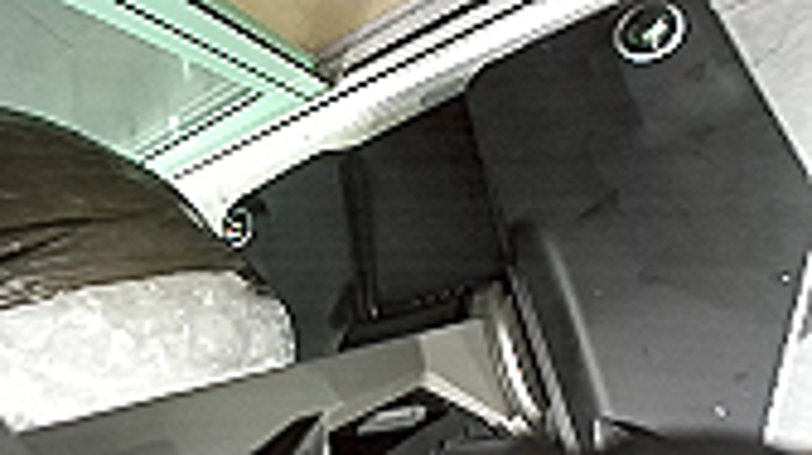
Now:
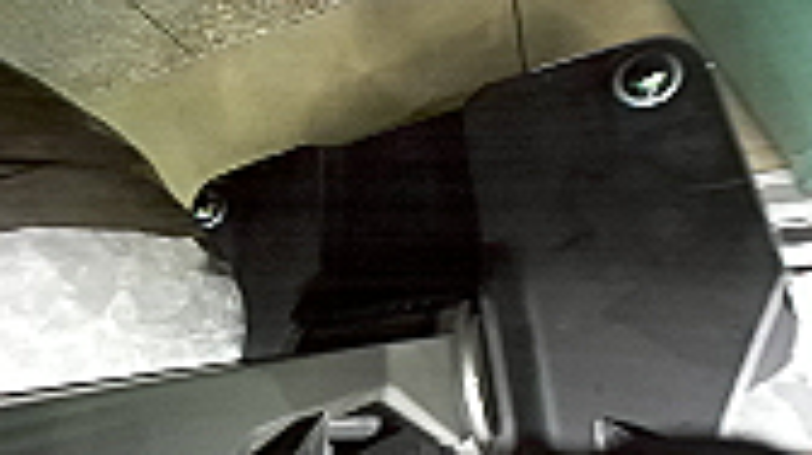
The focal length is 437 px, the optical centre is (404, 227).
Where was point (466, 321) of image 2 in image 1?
[499, 303]
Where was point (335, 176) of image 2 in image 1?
[354, 179]
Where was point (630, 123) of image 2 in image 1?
[638, 79]
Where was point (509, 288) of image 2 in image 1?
[539, 264]
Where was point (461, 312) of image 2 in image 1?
[493, 294]
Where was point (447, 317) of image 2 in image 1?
[479, 301]
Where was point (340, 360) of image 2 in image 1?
[375, 358]
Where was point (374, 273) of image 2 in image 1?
[404, 268]
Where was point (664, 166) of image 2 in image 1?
[681, 118]
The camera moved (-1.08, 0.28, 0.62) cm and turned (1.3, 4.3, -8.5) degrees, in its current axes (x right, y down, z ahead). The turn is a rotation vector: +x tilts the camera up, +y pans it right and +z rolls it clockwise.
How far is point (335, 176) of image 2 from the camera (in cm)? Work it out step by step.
In image 1: (354, 179)
Lens distortion: small
With the camera's turn undone = (354, 179) rotated by (-1.3, -4.3, 8.5) degrees = (328, 179)
Disparity in x = 328 − 335 = -7 px, too small to triangulate
Estimated depth ≈ 55.8 cm
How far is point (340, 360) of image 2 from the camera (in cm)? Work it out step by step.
In image 1: (375, 358)
Lens distortion: small
With the camera's turn undone = (375, 358) rotated by (-1.3, -4.3, 8.5) degrees = (321, 362)
Disparity in x = 321 − 340 = -19 px
Pixels from centre = 321 − 404 = -83 px
Depth = (focal length × move right − pixels from centre × move ahead) / disparity = (437 × (-1.08) − (-83) × 0.62) / (-19) = (-471.96 − (-51.46)) / (-19) = -420.5 / (-19) = 22.1 cm
